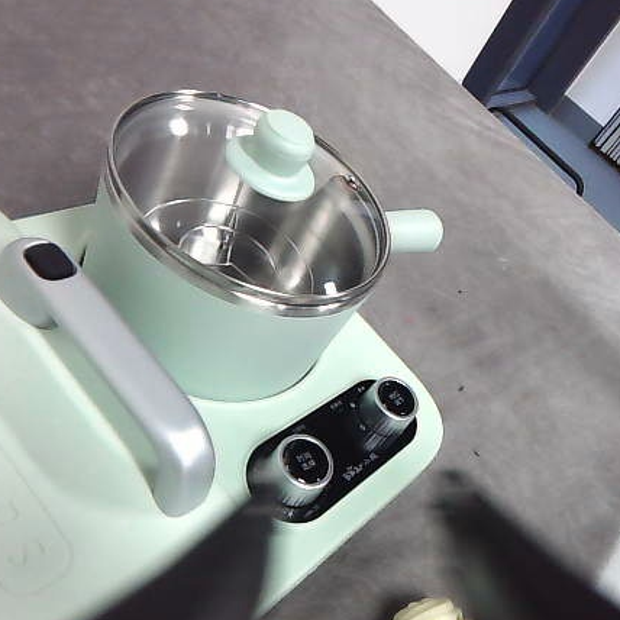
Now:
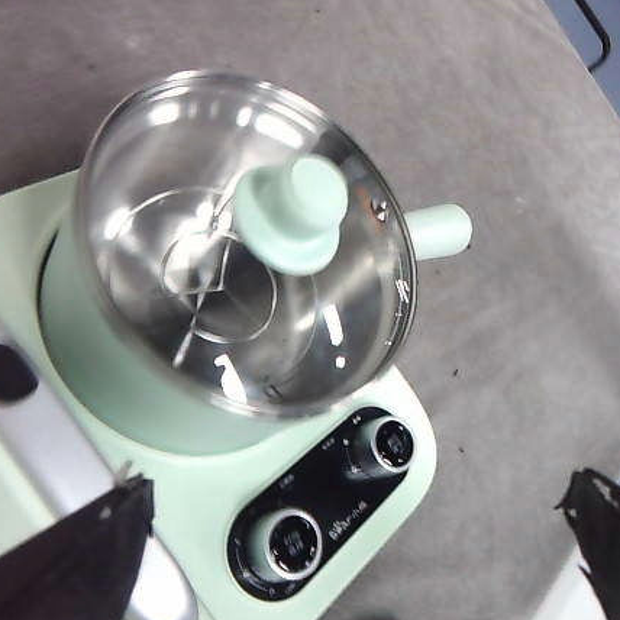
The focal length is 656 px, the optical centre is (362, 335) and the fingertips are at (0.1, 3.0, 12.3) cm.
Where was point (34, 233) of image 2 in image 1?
[72, 242]
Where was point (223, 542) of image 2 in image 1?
[243, 470]
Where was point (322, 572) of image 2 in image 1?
[338, 505]
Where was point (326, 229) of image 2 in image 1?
[301, 162]
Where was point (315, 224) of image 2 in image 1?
[291, 151]
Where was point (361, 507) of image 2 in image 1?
[372, 458]
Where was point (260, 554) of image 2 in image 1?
[275, 469]
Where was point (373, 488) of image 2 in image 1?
[383, 444]
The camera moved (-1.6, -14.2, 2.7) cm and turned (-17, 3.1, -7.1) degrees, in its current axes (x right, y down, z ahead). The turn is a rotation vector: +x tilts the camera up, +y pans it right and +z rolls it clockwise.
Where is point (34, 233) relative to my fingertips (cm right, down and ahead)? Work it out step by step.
Same point in image 1: (72, 242)
Lens distortion: small
Without the rotation = (72, 242) rotated by (17, -3.1, 7.1) degrees = (24, -22)
Disparity in y = -22 − 233 = -255 px
Pixels from centre = -22 − 335 = -357 px
Depth = (focal length × move down − pixels from centre × move ahead) / disparity = (656 × (-14.2) − (-357) × 2.7) / (-255) = (-9315.2 − (-963.9)) / (-255) = -8351.3 / (-255) = 32.8 cm
Right of the camera = (x − centre x) × depth / focal length = (34 − 362) × 32.8 / 656 = -16.4 cm
Down from the camera = (y − centre y) × depth / focal length = (233 − 335) × 32.8 / 656 = -5.1 cm
From the fingertips = (right, down, depth) − fingertips = (-16.4, -5.1, 32.8) − (0.1, 3.0, 12.3) = (-16.5, -8.1, 20.5) cm
Is that point where the fingertips would close? no
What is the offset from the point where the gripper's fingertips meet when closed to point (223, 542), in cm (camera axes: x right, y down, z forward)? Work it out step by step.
Same point in image 1: (243, 470)
Lens distortion: small
Without the rotation = (243, 470) rotated by (17, -3.1, 7.1) degrees = (204, 256)
Disparity in y = 256 − 542 = -286 px
Pixels from centre = 256 − 335 = -79 px
Depth = (focal length × move down − pixels from centre × move ahead) / disparity = (656 × (-14.2) − (-79) × 2.7) / (-286) = (-9315.2 − (-213.3)) / (-286) = -9101.9 / (-286) = 31.8 cm
Right of the camera = (x − centre x) × depth / focal length = (223 − 362) × 31.8 / 656 = -6.7 cm
Down from the camera = (y − centre y) × depth / focal length = (542 − 335) × 31.8 / 656 = 10.0 cm
From the fingertips = (right, down, depth) − fingertips = (-6.7, 10.0, 31.8) − (0.1, 3.0, 12.3) = (-6.8, 7.0, 19.5) cm
Is that point where the fingertips would close? no
